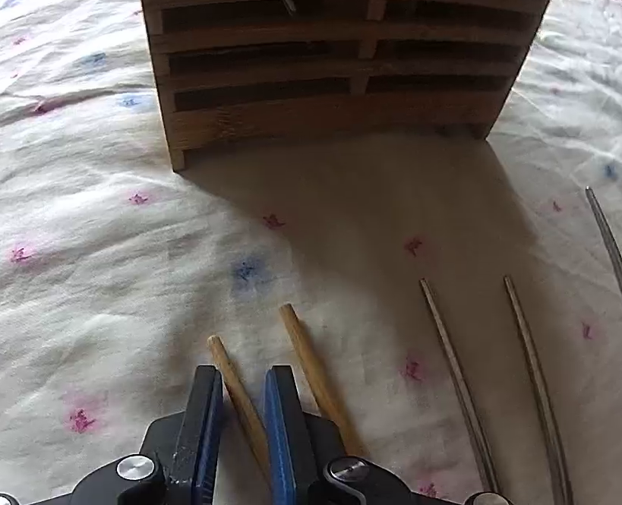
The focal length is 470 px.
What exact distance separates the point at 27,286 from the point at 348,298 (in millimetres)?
103

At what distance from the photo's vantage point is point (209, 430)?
0.299 feet

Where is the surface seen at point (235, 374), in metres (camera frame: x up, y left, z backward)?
(-0.034, 0.021, -0.126)

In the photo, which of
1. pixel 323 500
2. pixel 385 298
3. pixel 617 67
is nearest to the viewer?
pixel 323 500

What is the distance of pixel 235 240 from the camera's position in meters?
0.15

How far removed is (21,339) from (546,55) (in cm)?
32.0

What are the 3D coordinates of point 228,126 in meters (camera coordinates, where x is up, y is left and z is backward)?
(0.044, 0.028, -0.158)

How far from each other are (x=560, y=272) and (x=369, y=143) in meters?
0.09

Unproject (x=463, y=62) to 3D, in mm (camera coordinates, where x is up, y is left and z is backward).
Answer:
(70, -59, -160)

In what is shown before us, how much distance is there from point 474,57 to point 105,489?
0.18m

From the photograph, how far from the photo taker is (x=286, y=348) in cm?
13.3

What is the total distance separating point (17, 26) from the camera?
21.5 cm

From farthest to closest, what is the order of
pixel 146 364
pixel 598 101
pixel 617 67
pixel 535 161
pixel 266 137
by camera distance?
pixel 617 67 > pixel 598 101 > pixel 535 161 > pixel 266 137 > pixel 146 364

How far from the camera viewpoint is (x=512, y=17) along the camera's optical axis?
0.15 metres

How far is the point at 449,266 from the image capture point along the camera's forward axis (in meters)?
0.16

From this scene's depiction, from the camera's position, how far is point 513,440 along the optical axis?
12.6 cm

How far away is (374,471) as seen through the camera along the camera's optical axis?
81 millimetres

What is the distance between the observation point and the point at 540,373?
0.454 ft

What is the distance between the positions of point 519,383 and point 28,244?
0.554 ft

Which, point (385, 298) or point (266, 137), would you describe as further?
point (266, 137)

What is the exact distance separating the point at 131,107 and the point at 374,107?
0.326ft

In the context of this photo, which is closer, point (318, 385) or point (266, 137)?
point (318, 385)

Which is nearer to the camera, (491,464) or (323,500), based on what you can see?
(323,500)
